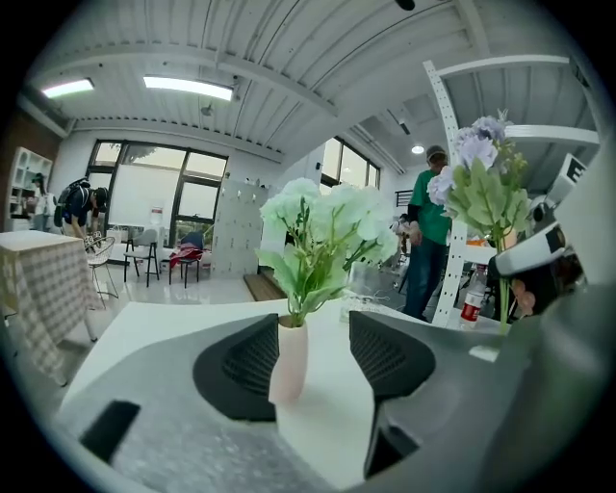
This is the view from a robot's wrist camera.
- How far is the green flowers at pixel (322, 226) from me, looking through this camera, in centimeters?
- Close to 13.8 centimeters.
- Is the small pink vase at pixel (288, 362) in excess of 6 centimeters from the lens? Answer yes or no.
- yes
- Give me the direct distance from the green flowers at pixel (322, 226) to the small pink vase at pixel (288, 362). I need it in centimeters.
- They're about 15.8 centimeters apart.
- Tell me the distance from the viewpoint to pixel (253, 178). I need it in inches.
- Looks like 115.2 inches.
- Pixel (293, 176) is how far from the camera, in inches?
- The depth is 135.7 inches.
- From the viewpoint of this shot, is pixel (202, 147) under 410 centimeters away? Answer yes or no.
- yes
